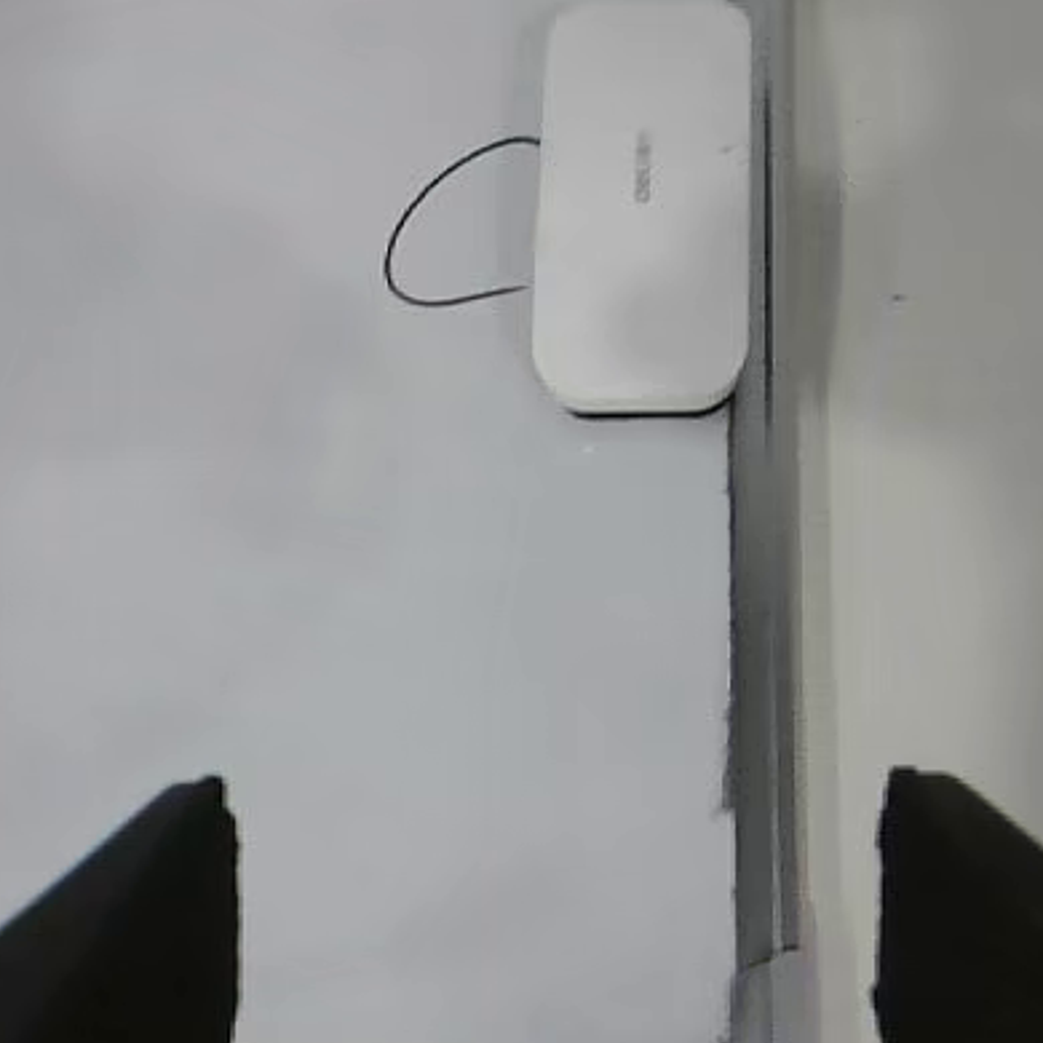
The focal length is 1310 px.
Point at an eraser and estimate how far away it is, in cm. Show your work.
Pixel: (637, 212)
Edges: (538, 205), (750, 205)
Size in the image = 750 - 538 = 212 px
True size: about 6.2 cm
Distance from the camera = focal length * true size / size in the image = 1310 * 6.2 / 212 = 38.3 cm
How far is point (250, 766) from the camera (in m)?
0.37
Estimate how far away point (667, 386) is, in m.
0.37
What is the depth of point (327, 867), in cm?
36.4
